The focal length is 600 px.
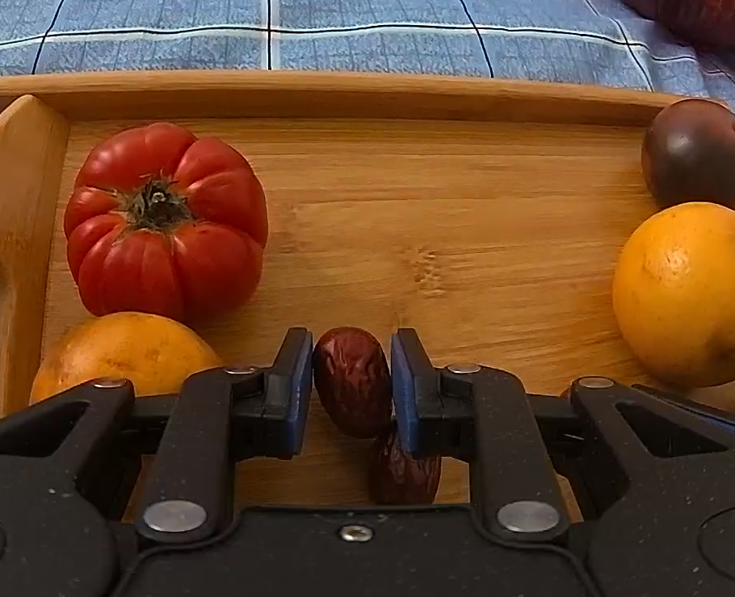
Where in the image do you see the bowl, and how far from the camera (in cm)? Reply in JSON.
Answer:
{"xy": [710, 7], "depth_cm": 31.5}

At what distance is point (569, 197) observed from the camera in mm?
242

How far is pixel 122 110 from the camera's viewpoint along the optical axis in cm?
21.1

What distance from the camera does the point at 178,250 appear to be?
15.5 cm

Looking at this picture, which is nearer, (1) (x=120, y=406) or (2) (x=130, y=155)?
(1) (x=120, y=406)

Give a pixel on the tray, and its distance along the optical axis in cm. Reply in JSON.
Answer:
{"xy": [439, 96], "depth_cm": 23.9}

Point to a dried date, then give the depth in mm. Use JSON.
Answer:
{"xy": [352, 380], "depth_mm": 145}

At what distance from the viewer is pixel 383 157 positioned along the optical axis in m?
0.232

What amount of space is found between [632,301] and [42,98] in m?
0.226

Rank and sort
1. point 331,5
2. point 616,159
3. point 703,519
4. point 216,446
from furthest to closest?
point 331,5
point 616,159
point 216,446
point 703,519

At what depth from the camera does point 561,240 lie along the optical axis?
229 mm

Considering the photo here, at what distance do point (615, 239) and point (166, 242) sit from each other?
0.176 meters

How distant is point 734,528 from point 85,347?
12.6 centimetres

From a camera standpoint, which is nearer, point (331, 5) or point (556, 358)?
point (556, 358)

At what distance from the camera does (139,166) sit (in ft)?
0.524

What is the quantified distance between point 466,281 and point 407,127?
0.243ft

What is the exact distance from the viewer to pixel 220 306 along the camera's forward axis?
16.4 cm

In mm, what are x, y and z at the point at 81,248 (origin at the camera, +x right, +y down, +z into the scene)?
(-79, -12, 153)

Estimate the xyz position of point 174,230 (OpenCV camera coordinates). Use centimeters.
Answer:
(-5.2, -1.8, 15.7)

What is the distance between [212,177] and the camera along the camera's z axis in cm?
16.3
